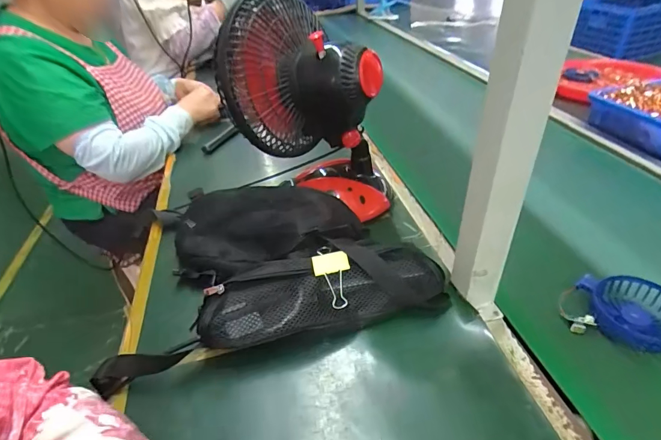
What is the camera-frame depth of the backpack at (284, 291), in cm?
52.2
